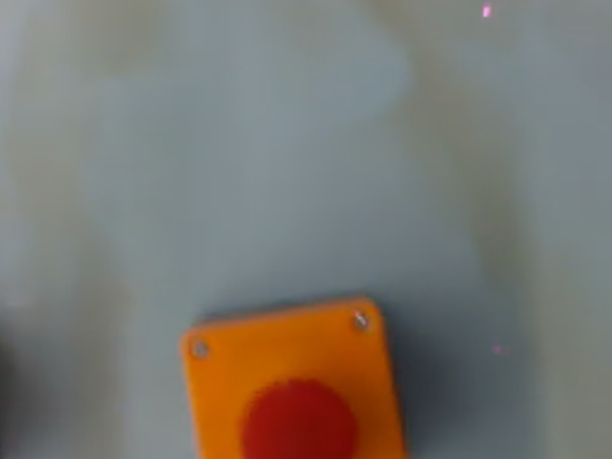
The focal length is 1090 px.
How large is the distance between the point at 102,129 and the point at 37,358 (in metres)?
0.097

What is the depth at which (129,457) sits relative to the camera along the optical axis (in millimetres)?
447

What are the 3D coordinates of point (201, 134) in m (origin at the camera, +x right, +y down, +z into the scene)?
(-0.043, -0.039, 0.447)

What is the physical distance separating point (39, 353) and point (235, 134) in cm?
12.0

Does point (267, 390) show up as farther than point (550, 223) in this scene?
No

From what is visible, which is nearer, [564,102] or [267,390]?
[267,390]

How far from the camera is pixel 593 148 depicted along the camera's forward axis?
44.9 centimetres

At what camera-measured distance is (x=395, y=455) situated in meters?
0.380

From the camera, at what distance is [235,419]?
38.1 centimetres

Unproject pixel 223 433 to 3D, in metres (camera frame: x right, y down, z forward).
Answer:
(-0.029, 0.071, 0.381)

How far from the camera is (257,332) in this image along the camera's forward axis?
0.383 metres

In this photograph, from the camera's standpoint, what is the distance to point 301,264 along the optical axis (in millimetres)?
447

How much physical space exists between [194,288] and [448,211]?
0.357ft

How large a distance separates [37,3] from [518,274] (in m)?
0.227

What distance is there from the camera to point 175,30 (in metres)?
0.446

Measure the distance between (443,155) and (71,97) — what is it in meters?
0.155

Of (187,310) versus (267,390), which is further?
(187,310)

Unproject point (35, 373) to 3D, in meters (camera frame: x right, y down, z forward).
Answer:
(-0.110, 0.059, 0.446)

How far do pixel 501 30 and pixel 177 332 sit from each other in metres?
0.182

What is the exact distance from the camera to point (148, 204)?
447 mm

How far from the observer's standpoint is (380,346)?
0.382m
